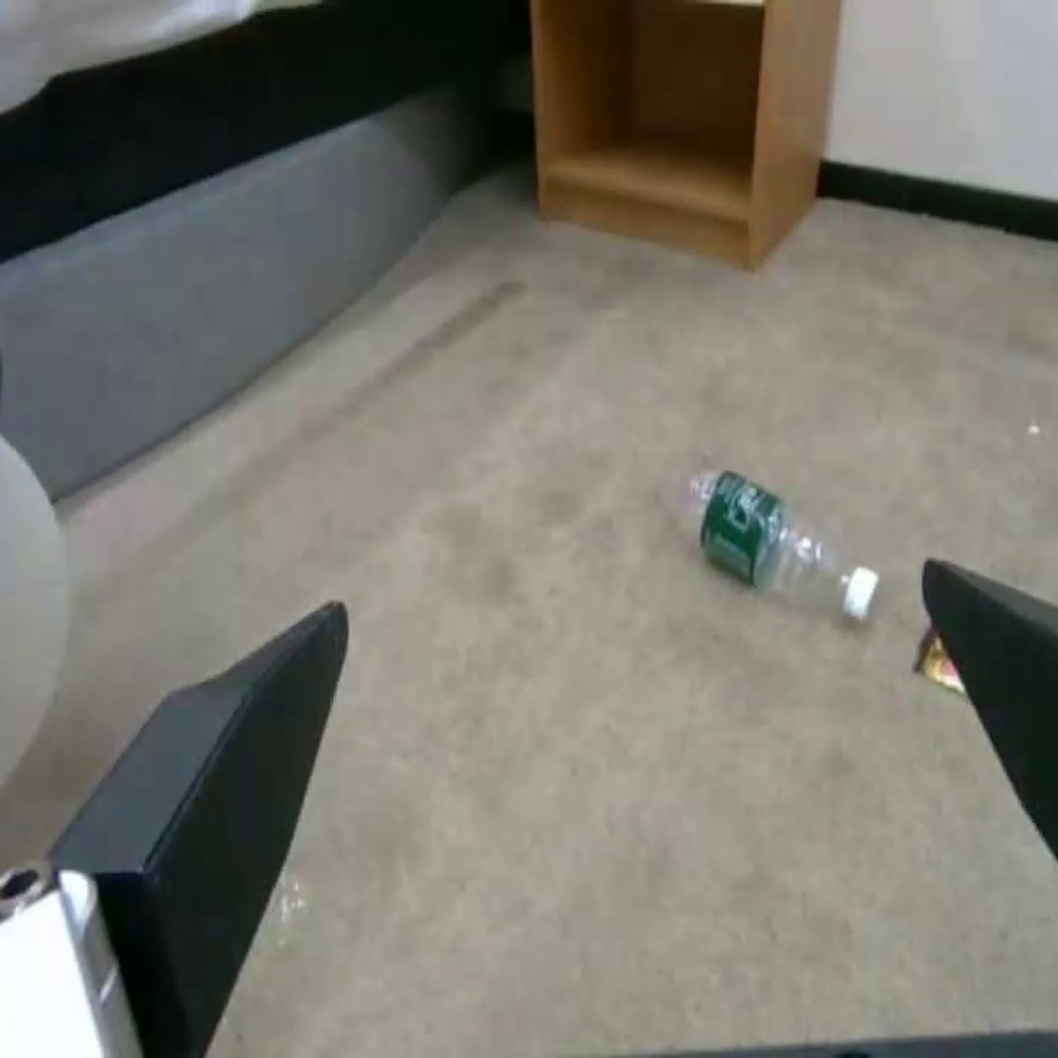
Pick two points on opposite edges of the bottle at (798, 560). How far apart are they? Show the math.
True span ≈ 18.0 cm
Opposite edges: (684, 495), (871, 602)
Apparent span = sqrt((871 - 684)^2 + (602 - 495)^2) = 215 px
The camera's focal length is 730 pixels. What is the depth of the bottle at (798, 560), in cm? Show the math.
Depth = focal length * true span / apparent span = 730 * 18.0 / 215 = 61.1 cm
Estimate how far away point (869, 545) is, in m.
0.679
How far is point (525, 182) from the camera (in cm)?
142.7
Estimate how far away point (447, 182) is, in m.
1.341
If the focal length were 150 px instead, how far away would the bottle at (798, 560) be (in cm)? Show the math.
Depth = focal length * true span / apparent span = 150 * 18.0 / 215 = 12.6 cm
